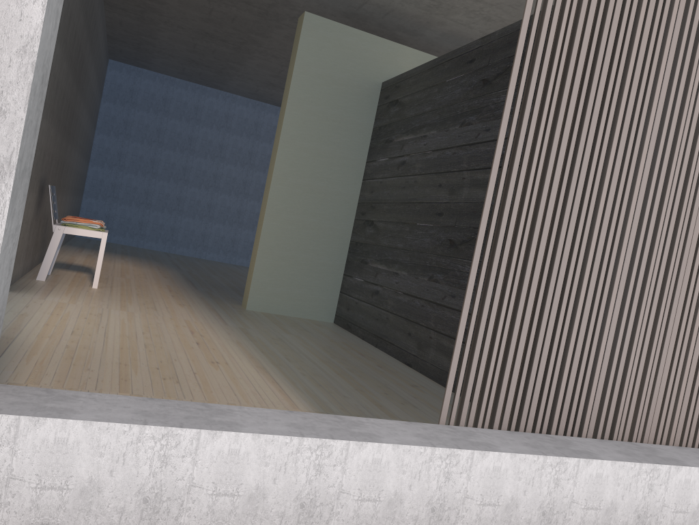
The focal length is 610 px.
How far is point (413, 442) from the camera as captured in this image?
1.44 metres

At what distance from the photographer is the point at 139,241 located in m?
9.69

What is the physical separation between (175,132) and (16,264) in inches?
242

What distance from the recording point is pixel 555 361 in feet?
6.00

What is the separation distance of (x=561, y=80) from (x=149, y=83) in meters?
8.90

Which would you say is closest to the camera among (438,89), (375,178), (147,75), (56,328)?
(56,328)

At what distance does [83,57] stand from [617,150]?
208 inches

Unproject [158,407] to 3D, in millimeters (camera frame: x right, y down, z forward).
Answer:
(-418, 317, 1327)

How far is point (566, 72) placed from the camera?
1.73 metres

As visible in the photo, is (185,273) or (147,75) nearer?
(185,273)

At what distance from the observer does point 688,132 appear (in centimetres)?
192

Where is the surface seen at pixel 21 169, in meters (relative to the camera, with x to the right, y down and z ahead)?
(-0.61, -0.17, 1.13)

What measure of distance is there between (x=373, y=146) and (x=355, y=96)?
1.51ft

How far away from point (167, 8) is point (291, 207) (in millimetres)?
2934

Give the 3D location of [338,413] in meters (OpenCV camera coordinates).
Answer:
(-0.05, 0.63, 2.52)

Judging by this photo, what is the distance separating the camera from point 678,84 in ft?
6.19

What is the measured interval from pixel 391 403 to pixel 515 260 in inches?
53.5

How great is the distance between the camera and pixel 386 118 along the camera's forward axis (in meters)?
5.06

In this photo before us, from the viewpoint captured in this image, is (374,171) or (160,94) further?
(160,94)

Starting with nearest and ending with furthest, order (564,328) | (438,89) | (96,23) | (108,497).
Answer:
(108,497)
(564,328)
(438,89)
(96,23)

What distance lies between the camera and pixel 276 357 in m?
3.40

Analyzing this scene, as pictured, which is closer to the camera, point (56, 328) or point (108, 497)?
point (108, 497)

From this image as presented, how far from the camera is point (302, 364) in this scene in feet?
10.9
